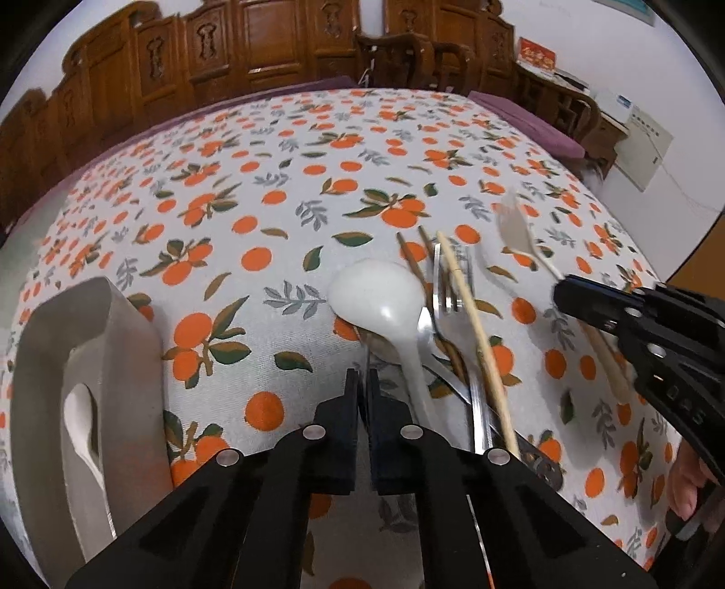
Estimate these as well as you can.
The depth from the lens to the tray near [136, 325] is 4.5in.
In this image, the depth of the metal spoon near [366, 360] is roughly 5.7in.
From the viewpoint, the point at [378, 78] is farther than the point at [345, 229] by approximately 18.4in.
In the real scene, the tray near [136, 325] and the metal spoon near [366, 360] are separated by 5.0in, point to point.
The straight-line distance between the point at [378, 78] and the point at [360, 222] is 32.1in.
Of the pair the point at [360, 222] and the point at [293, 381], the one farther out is the point at [360, 222].
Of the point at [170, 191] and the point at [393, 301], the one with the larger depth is the point at [170, 191].
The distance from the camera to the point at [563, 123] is 29.8in.
